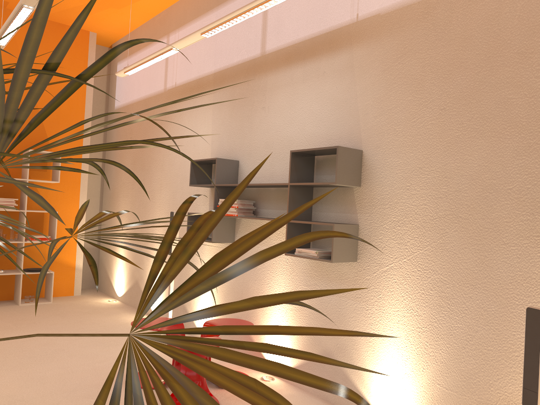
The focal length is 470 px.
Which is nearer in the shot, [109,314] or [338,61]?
[338,61]

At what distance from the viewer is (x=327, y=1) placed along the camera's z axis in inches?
144

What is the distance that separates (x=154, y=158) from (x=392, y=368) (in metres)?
4.03

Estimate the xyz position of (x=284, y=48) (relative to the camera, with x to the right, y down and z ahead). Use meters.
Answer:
(0.13, -1.33, 4.04)

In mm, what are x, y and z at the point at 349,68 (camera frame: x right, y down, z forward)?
(585, -985, 3446)

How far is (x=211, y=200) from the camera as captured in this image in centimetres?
483

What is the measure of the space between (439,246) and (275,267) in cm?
155

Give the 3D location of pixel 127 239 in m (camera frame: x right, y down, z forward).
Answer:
(-0.50, 0.13, 1.63)

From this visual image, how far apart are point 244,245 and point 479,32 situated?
7.43 feet

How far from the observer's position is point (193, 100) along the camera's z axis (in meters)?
5.22

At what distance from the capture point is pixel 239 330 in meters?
1.05

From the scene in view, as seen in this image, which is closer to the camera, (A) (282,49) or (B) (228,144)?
(A) (282,49)

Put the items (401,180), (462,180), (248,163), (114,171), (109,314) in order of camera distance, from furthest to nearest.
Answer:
(114,171)
(109,314)
(248,163)
(401,180)
(462,180)

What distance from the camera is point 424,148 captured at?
2925 mm

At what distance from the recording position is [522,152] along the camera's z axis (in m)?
2.46

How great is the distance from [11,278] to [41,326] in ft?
5.15

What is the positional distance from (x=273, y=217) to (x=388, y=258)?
1224 millimetres

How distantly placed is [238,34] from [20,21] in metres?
1.90

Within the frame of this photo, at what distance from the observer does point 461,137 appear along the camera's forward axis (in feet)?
8.97

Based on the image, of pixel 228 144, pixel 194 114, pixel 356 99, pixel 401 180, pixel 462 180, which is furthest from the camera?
pixel 194 114

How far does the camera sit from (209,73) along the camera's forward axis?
499cm

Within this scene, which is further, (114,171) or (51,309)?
(114,171)

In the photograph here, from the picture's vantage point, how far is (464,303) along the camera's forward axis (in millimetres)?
2669
